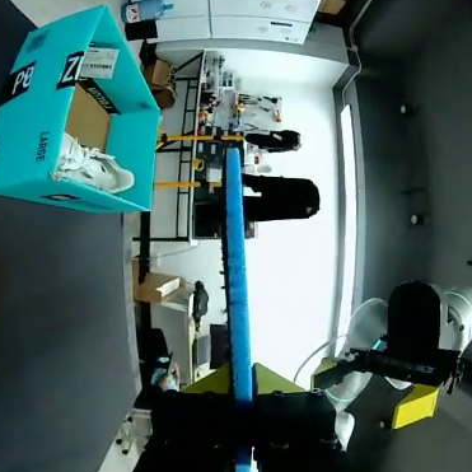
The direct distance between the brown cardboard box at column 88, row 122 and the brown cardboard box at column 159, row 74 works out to 108.7 inches.
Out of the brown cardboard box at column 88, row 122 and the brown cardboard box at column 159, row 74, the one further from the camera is the brown cardboard box at column 159, row 74.
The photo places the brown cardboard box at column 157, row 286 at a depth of 99.5 inches.
